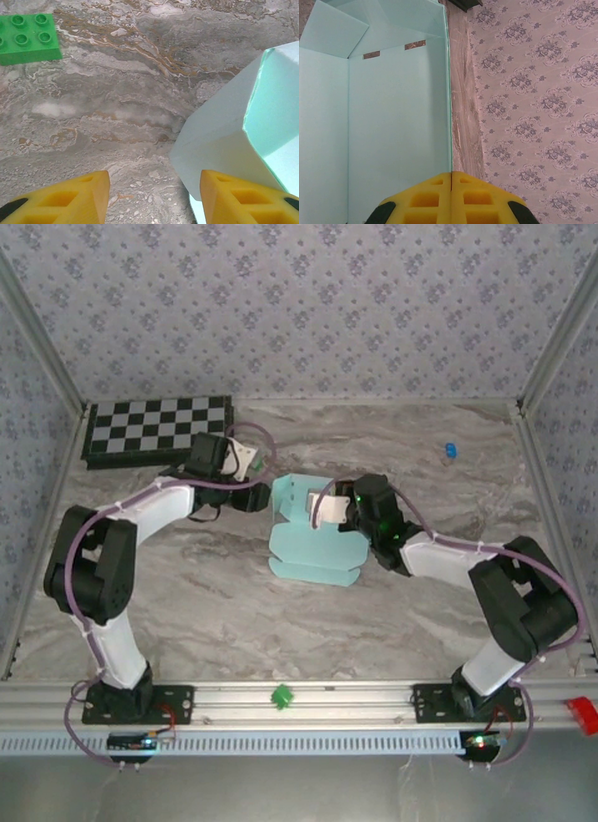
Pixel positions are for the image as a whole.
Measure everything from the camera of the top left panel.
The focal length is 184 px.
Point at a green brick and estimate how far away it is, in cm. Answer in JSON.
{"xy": [28, 37], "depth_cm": 13.9}
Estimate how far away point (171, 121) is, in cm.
18.1
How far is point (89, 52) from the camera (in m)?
0.173
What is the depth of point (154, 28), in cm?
19.7
